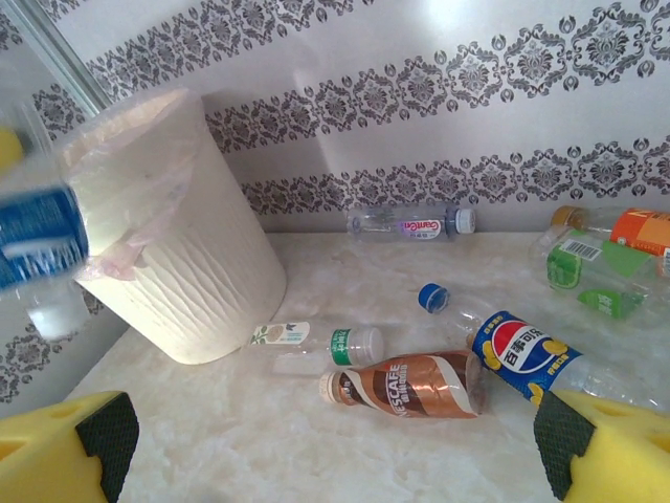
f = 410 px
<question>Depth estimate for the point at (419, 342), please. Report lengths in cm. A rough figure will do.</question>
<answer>Roughly 46 centimetres from the viewpoint.</answer>
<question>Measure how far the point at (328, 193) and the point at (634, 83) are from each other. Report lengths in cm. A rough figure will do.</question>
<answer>roughly 41 centimetres</answer>
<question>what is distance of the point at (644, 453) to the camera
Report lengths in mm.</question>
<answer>Around 64 millimetres.</answer>
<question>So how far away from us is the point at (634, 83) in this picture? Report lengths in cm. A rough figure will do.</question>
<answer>Somewhere near 38 centimetres.</answer>
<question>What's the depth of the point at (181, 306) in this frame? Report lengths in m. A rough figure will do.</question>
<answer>That's 0.50 metres.</answer>
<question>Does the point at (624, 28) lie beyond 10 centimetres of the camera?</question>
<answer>yes</answer>
